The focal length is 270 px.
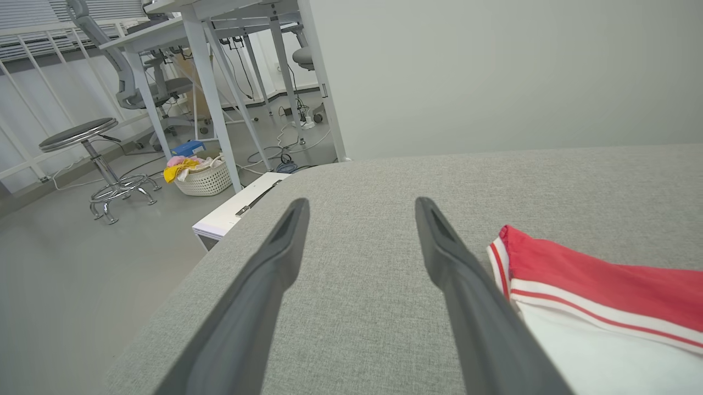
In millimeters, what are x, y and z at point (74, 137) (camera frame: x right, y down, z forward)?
(-1296, -231, 1192)

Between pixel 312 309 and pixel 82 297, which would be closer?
pixel 312 309

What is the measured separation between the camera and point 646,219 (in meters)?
0.23

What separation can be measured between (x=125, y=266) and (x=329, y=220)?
119.8cm

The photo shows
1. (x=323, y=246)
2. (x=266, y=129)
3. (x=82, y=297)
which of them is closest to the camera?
(x=323, y=246)

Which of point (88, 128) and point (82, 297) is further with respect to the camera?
point (88, 128)

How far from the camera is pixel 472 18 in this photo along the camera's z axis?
0.51 metres

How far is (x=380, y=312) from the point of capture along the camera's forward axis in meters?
0.22

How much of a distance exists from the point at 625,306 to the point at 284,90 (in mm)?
3299

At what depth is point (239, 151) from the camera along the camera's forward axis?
1.94 m

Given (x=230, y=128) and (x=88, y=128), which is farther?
(x=230, y=128)

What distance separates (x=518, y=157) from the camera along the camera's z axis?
1.259ft

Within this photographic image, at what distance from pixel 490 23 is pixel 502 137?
0.806 feet

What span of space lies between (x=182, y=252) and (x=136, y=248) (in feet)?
1.01

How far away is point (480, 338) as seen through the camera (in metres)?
0.06

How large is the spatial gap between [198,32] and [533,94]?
1.03 meters

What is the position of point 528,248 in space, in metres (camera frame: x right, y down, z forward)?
(0.138, 0.048, 0.206)

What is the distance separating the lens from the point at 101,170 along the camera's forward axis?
1391 mm

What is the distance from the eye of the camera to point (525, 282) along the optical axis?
0.621 feet

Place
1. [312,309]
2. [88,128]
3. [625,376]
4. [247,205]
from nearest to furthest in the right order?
[625,376] < [312,309] < [247,205] < [88,128]

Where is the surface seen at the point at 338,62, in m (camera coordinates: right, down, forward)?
(-0.033, -0.304, 0.646)

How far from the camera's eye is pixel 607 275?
0.583ft

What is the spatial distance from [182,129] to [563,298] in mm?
3284
